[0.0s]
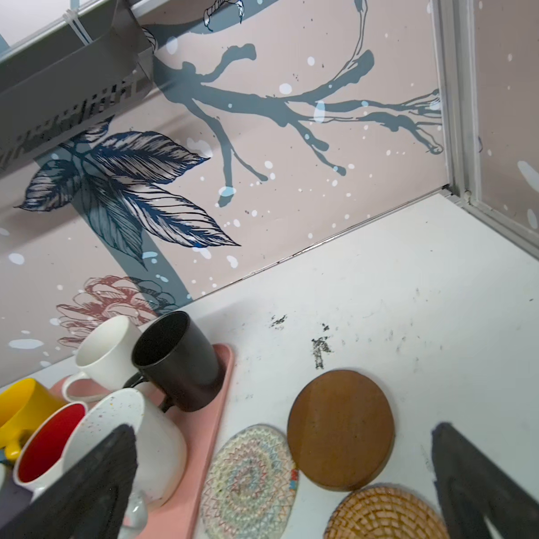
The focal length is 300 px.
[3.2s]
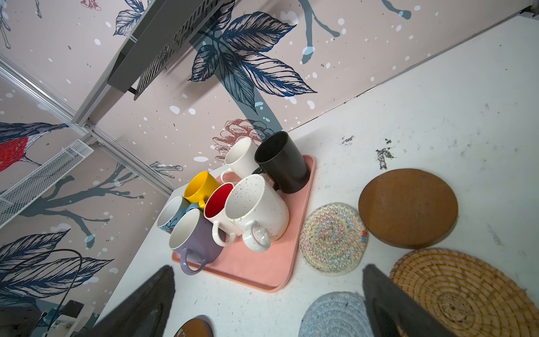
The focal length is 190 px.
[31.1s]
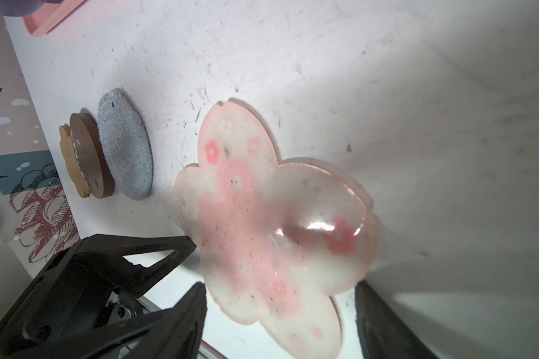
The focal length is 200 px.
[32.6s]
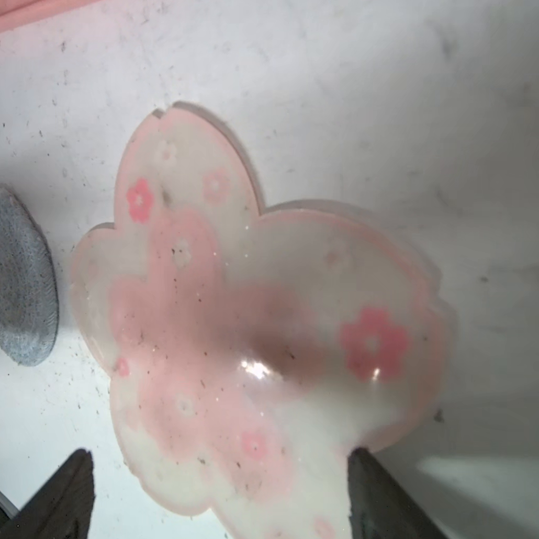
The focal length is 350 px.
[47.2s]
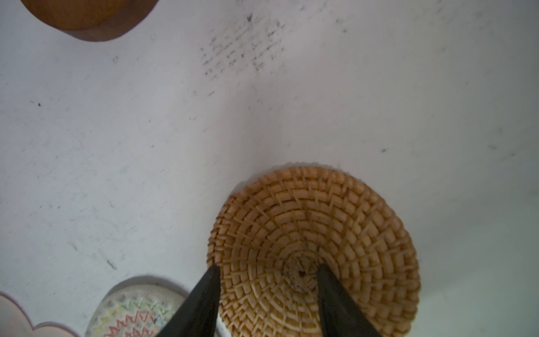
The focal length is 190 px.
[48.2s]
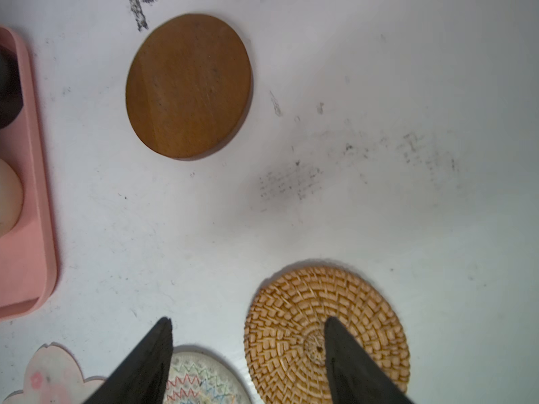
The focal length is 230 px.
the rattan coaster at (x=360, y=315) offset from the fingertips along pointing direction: 39 mm
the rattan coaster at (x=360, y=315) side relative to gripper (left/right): right
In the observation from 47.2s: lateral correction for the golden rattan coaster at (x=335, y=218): right
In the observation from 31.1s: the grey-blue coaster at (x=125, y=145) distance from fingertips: 200 mm
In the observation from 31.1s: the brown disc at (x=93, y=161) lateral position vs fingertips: 234 mm to the left
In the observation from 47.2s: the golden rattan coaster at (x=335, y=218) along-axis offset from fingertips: 10 mm
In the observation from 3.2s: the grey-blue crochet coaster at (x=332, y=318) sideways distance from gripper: 78 mm to the right
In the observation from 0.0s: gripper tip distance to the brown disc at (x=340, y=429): 237 mm
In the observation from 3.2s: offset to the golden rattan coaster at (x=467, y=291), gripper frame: 188 mm to the right, 91 mm down, 45 mm forward
